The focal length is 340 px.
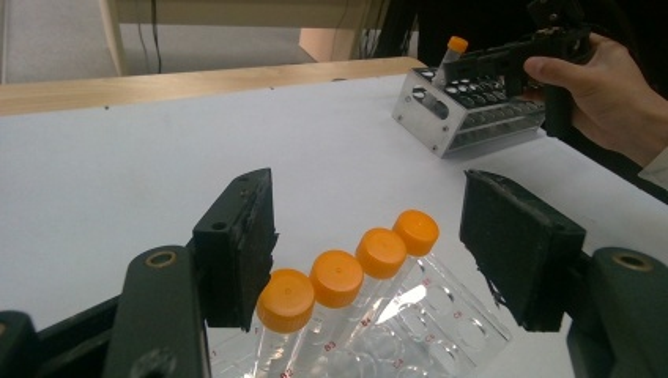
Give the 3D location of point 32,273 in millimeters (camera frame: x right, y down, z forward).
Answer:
(-202, 56, 227)

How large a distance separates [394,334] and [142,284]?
0.146m

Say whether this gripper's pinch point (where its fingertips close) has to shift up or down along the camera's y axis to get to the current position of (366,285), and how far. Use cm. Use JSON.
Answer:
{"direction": "down", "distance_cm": 4.2}

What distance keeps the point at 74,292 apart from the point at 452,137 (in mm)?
394

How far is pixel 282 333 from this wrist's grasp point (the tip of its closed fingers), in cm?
6.1

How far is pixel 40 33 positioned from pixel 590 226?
7.977ft

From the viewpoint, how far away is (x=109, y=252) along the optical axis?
0.250 m

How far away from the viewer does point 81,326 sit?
62 millimetres

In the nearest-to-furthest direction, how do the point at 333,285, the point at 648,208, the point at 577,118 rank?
1. the point at 333,285
2. the point at 577,118
3. the point at 648,208

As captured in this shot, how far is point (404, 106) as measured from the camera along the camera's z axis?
1.530ft

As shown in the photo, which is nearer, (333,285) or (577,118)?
(333,285)

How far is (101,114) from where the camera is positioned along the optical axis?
359 millimetres

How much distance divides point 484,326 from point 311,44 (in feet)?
7.823

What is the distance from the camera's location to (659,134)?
11.58 inches

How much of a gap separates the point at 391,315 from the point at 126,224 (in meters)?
0.217

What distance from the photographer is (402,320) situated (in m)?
0.185

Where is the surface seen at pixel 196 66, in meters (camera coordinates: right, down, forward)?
(-0.752, -0.670, 1.868)

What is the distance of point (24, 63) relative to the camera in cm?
154.3

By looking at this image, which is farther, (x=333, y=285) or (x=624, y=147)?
(x=624, y=147)

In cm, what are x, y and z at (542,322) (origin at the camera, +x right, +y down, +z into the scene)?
(4.9, 3.1, 7.9)

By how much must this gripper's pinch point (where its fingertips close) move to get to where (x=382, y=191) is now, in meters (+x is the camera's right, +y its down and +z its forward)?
(0.042, 0.001, 0.257)

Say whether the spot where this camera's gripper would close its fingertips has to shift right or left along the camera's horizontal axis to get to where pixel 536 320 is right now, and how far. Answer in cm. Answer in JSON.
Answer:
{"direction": "right", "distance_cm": 3.8}

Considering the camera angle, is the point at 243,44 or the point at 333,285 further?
the point at 243,44

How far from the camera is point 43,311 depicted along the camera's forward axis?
21.3cm

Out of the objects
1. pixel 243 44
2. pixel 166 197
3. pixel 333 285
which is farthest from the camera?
pixel 243 44

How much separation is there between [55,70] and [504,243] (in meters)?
2.057

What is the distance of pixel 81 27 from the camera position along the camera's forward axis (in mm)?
1914
